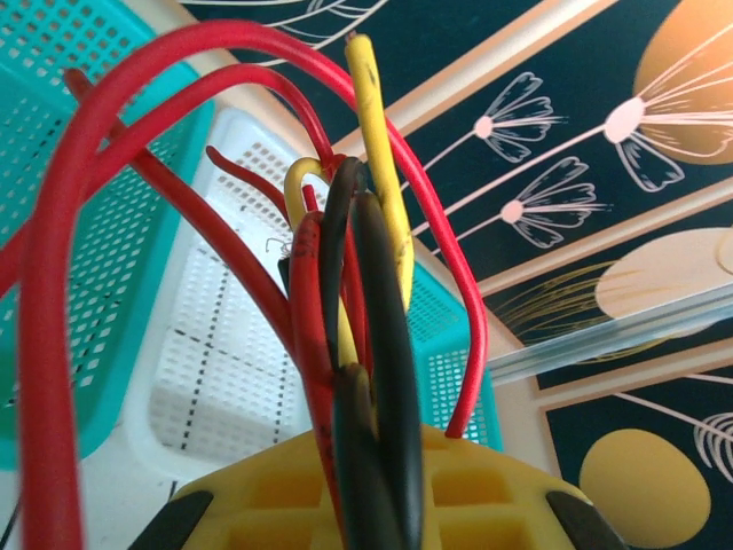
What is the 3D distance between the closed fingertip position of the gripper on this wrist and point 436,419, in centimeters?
64.2

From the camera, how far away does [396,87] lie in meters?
0.489

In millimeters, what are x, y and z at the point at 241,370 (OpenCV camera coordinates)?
(-124, 93, 455)

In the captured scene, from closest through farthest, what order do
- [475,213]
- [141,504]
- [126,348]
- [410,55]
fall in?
[126,348] < [141,504] < [410,55] < [475,213]

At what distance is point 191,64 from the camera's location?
0.458 m

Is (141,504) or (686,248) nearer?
(141,504)

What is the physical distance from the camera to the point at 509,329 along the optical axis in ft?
2.852

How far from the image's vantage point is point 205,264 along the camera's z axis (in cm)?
47.0

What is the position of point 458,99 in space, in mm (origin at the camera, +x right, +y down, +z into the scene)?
(104, -197, 499)

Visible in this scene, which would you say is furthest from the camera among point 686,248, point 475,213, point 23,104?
point 686,248

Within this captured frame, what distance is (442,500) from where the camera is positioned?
0.070 m

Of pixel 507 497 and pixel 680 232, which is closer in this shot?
pixel 507 497

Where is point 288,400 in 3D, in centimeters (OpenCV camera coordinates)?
(-8.2, 13.3, 48.9)

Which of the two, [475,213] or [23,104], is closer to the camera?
[23,104]

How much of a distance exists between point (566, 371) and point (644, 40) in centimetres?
61.8

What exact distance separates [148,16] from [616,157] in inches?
21.39

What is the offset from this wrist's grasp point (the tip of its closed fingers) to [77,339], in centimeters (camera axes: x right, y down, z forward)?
(-18.5, 0.5, 19.3)

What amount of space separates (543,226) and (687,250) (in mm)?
243

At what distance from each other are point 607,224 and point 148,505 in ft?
2.124

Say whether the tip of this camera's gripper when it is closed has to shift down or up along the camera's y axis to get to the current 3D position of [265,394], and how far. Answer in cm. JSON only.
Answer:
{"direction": "down", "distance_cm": 8.7}

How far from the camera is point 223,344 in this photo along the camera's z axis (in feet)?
1.477

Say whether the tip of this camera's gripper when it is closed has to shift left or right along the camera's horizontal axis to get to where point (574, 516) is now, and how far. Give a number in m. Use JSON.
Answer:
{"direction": "right", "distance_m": 0.026}

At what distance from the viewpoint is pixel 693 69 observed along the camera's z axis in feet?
1.540

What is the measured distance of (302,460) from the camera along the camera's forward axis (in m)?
0.073

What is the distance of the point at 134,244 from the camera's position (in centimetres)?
31.7

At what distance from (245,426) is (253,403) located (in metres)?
0.025

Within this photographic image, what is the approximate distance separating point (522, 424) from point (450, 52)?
2.321 feet
